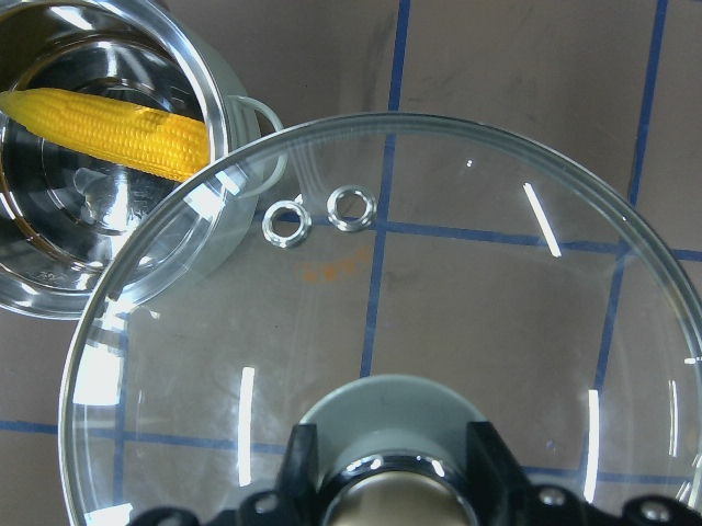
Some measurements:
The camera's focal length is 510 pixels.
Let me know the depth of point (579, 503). 10.8 cm
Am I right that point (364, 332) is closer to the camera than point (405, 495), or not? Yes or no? No
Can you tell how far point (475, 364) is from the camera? 49.0 cm
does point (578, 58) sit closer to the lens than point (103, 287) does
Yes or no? No
